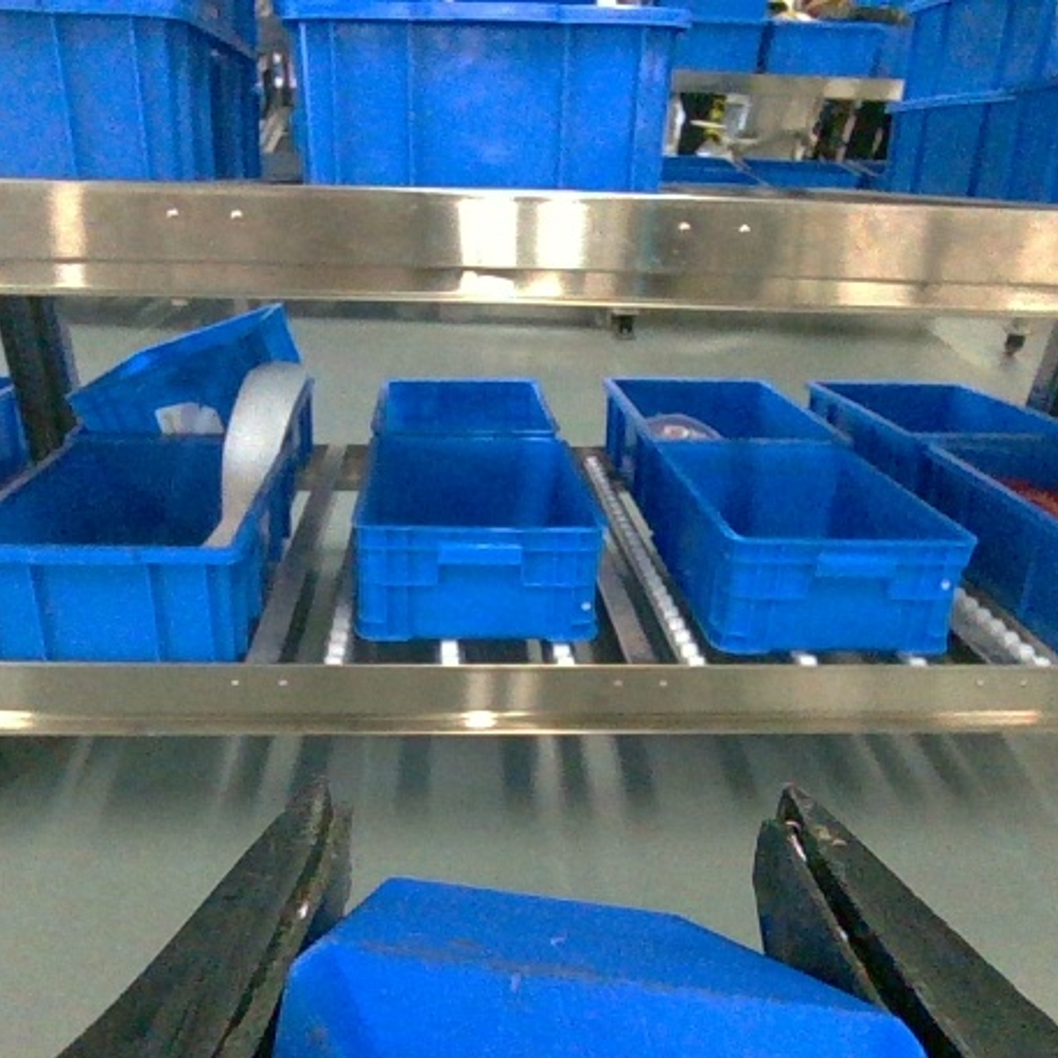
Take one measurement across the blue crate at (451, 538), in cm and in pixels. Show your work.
Actual span ≈ 30.4 cm
Edges: (357, 538), (603, 538)
Span in pixels = 603 - 357 = 246 px
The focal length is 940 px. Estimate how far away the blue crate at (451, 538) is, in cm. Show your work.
Distance = focal length · actual span / span in pixels = 940 · 30.4 / 246 = 116.2 cm
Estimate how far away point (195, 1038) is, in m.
0.066
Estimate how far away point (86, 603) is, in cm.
110.6
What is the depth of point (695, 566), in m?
1.333
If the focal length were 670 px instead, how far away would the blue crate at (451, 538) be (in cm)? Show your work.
Distance = focal length · actual span / span in pixels = 670 · 30.4 / 246 = 82.8 cm
